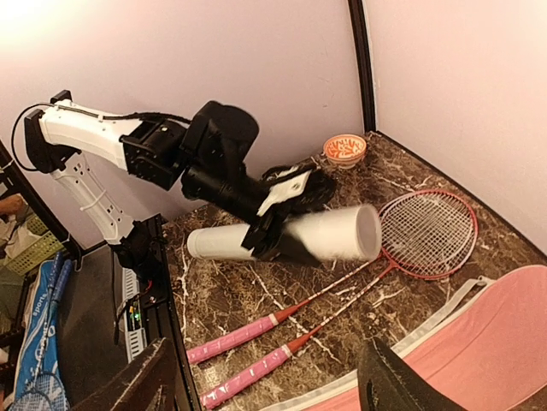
(1) If this photo were flipped upside down, would the small red-patterned round cap at column 344, row 148 appear below the tube?
Solution: yes
(2) If the arm drove the camera straight at either of the small red-patterned round cap at column 344, row 148 or the tube at the same speed, which would leave less time to stop before impact?
Solution: the tube
(3) To stretch a string straight from the camera to one object, which needs the longer string, the small red-patterned round cap at column 344, row 148 or the tube?
Solution: the small red-patterned round cap
(4) If you crop this photo from the top edge downward, is the small red-patterned round cap at column 344, row 148 the last of the two to be cut away, compared with the tube?
Solution: no
